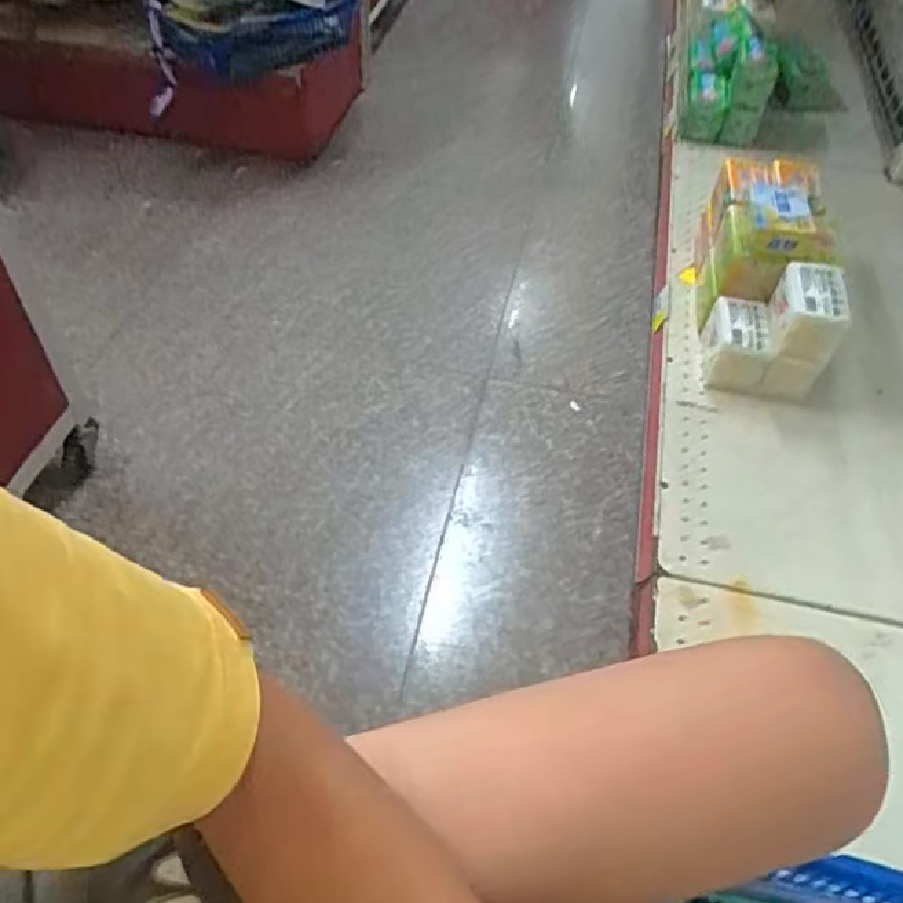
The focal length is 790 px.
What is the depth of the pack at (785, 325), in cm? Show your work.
Opposite edges: (701, 331), (847, 330)
Actual size ≈ 17.5 cm
Apparent size = sqrt((847 - 701)^2 + (331 - 330)^2) = 146 px
Distance = focal length * actual size / apparent size = 790 * 17.5 / 146 = 94.7 cm
